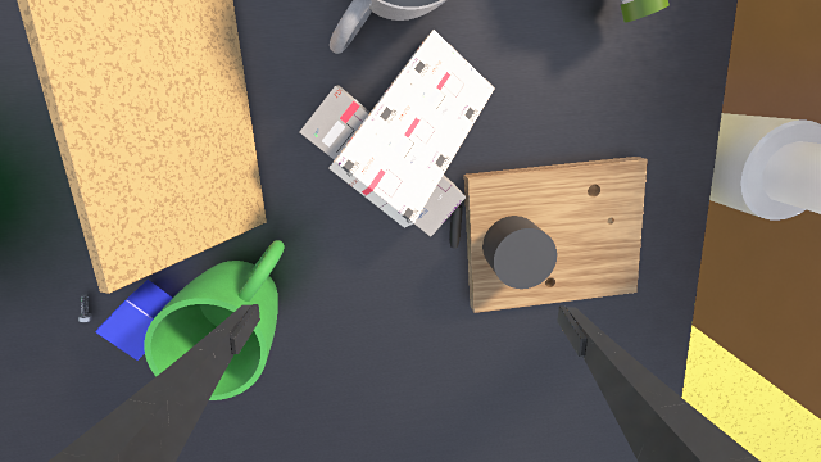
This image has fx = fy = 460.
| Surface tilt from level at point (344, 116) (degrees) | 0° |
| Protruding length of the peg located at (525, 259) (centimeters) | 4 centimeters |
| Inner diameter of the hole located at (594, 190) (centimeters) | 1 centimeter |
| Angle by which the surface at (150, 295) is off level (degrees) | 90° |
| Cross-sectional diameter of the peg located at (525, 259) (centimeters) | 5 centimeters |
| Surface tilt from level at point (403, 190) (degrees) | 36° |
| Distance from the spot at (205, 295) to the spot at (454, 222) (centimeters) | 20 centimeters |
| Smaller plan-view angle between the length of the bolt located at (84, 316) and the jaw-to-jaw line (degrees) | 81° |
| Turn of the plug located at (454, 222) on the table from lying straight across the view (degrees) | 87° |
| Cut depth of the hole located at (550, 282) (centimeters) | 1 centimeter |
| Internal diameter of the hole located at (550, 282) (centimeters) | 1 centimeter |
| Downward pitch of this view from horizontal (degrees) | 71° |
